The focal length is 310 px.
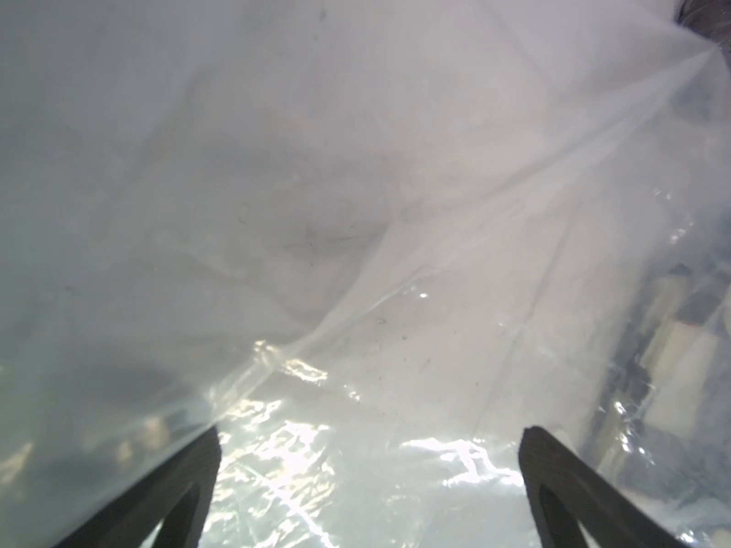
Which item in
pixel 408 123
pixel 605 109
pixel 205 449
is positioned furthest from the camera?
pixel 605 109

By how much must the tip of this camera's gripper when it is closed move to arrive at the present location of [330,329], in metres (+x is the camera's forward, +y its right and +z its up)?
(0.015, -0.016, 0.030)

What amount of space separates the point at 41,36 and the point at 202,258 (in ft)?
0.172

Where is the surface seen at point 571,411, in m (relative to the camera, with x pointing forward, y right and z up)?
(0.221, 0.152, -0.094)

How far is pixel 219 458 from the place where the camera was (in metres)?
0.098

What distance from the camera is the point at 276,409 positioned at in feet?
0.347

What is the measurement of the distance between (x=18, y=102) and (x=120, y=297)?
4.2 cm

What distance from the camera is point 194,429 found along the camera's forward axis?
0.094 m

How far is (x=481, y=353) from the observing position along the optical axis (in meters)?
0.158

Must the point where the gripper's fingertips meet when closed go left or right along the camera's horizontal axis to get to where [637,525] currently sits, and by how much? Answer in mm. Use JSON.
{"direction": "right", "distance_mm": 50}

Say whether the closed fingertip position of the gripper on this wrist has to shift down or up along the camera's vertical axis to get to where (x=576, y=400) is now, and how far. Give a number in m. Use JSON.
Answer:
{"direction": "down", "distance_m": 0.039}

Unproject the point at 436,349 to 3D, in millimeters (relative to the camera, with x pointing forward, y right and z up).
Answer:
(140, 33, -32)

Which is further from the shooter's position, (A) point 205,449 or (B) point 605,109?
(B) point 605,109

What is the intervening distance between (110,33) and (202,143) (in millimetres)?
26

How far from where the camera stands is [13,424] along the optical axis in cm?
7.4

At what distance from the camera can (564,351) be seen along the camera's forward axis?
0.662 ft

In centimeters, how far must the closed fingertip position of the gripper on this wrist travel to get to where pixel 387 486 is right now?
6.1

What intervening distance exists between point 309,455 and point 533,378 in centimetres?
14.5

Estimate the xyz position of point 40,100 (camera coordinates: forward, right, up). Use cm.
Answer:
(6.7, -6.9, 3.5)

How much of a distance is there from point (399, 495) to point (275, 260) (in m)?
0.121

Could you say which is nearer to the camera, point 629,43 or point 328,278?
point 328,278

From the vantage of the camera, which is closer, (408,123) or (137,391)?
(137,391)

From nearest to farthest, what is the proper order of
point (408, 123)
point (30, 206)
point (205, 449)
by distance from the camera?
point (30, 206) < point (205, 449) < point (408, 123)

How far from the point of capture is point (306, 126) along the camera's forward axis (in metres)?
0.094

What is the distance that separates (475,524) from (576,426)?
10.8 cm

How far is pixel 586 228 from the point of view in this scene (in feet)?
0.610

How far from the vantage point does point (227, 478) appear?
101mm
